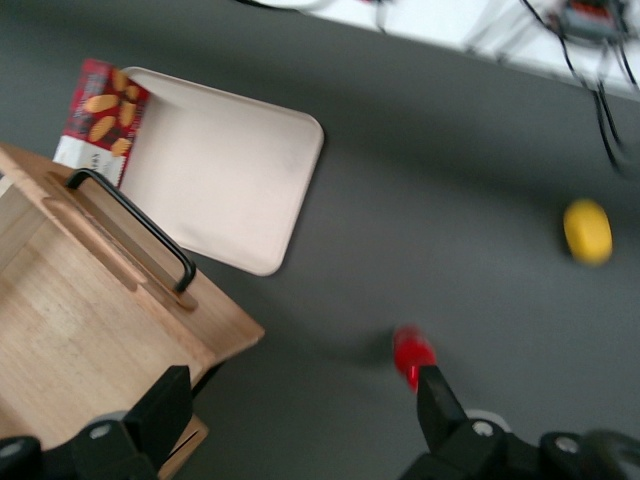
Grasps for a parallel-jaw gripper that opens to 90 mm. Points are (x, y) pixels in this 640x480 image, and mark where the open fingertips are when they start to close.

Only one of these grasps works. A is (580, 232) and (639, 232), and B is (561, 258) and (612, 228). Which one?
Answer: B

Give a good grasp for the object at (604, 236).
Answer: [[550, 233], [614, 230]]

